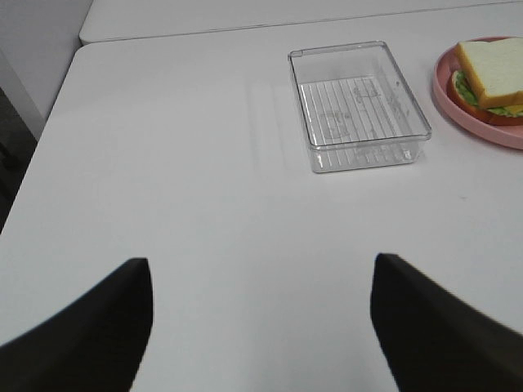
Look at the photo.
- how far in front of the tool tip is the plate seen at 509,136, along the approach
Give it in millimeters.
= 337
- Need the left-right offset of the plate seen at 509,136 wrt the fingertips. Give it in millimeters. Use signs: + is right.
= +284
